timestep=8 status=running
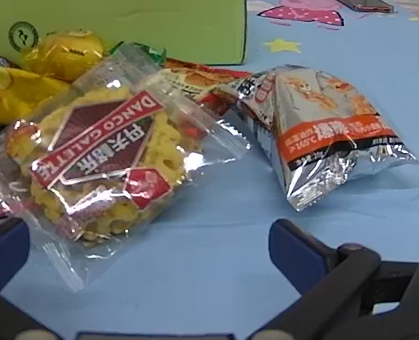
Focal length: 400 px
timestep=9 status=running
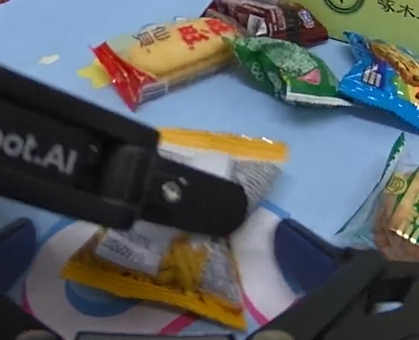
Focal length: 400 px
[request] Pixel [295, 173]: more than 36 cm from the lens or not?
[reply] No.
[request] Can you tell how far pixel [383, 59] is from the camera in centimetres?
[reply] Maybe 22.3 cm.
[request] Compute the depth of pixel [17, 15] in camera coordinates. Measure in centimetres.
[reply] Somewhere near 34.1 cm.
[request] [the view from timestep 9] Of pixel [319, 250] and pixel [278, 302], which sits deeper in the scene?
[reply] The more distant is pixel [278, 302].
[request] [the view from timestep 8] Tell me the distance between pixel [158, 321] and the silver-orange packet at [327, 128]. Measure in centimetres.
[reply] About 13.0 cm, straight-line.
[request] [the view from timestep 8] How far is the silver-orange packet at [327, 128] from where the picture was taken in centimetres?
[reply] The depth is 21.1 cm.
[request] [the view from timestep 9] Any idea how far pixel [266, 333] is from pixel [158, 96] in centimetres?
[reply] Looks like 19.3 cm.
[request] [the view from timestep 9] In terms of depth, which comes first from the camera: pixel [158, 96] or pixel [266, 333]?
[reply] Closer: pixel [266, 333]
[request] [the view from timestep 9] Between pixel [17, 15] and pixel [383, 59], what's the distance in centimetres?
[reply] Somewhere around 32.8 cm.
